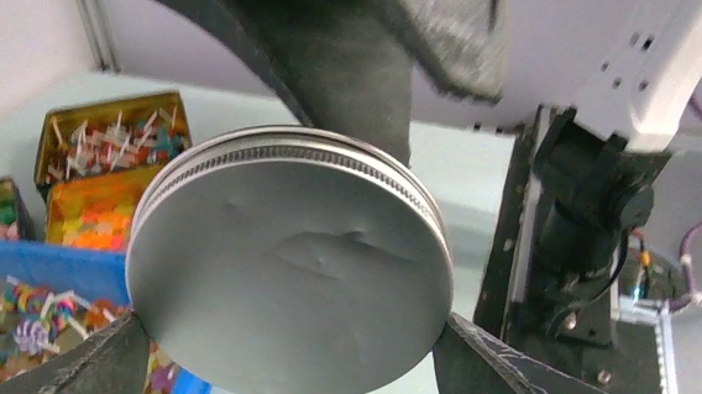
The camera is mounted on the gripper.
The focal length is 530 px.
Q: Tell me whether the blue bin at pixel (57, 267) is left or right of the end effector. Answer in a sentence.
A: Pretty sure it's left.
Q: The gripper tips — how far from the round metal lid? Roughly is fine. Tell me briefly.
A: About 0.03 metres from the round metal lid.
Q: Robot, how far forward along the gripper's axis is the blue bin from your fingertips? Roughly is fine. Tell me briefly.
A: Estimated 0.17 metres.
